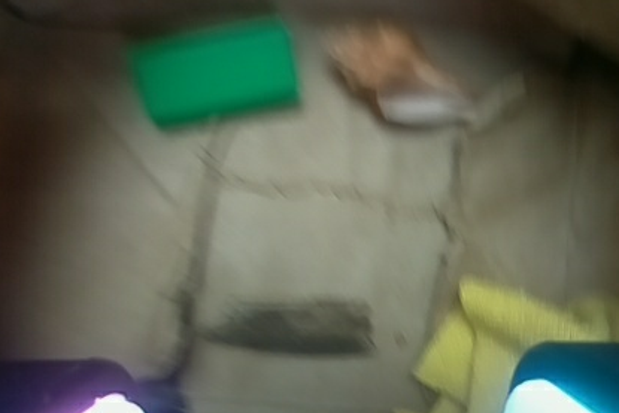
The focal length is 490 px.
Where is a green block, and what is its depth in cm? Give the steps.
Position in the image: (234, 69)
Edge pixels: (135, 86), (293, 59)
Span in pixels = sqrt((293 - 135)^2 + (86 - 59)^2) = 160 px
Actual span ≈ 6.2 cm
Depth = focal length * actual span / span in pixels = 490 * 6.2 / 160 = 19.0 cm
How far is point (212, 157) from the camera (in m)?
0.207
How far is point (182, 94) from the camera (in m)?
0.192
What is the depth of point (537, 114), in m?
0.205
